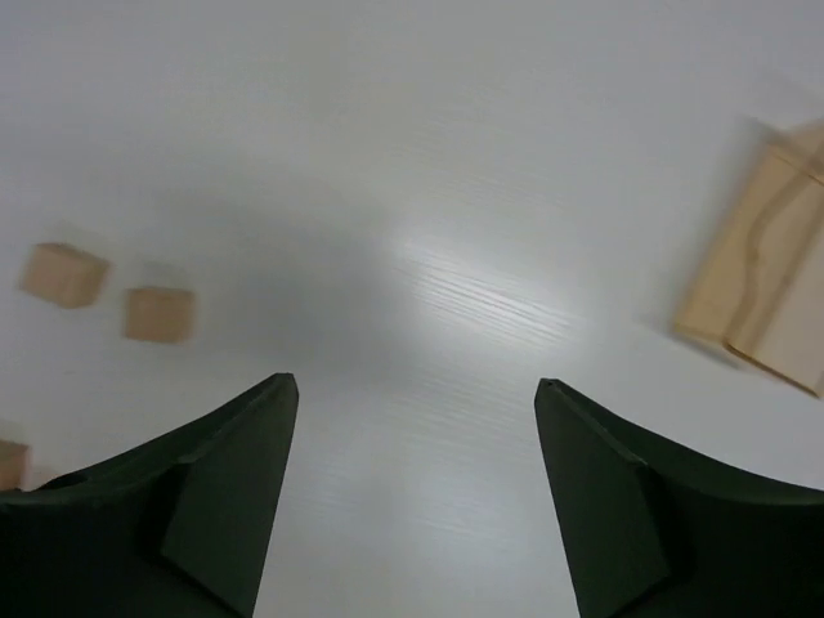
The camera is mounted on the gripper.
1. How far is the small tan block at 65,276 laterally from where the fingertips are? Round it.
8 inches left
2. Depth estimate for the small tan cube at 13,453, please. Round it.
12 inches
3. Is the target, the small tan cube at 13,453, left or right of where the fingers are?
left
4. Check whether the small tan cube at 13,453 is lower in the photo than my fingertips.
yes
